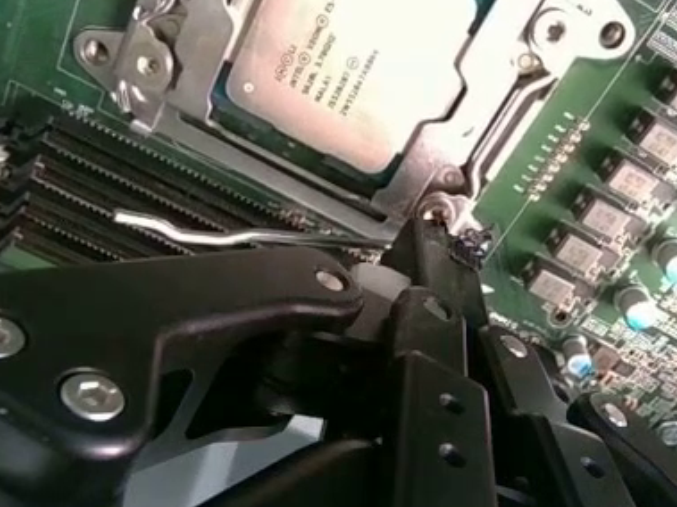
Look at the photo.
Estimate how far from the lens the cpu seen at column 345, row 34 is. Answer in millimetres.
144 millimetres
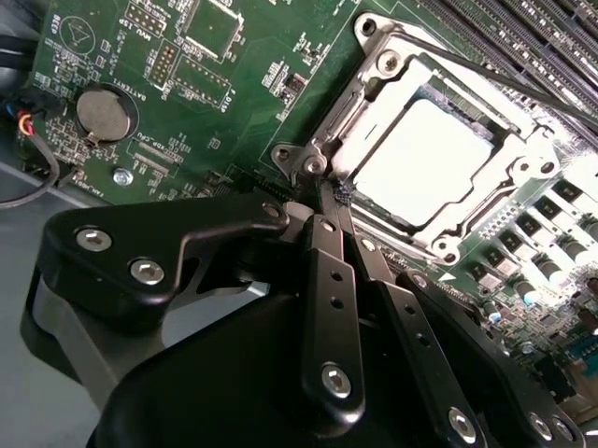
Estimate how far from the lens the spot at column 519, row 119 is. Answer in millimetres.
141 millimetres
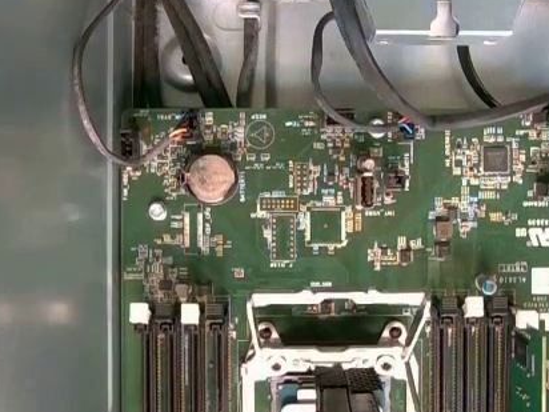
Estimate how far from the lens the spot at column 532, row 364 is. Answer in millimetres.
199 millimetres
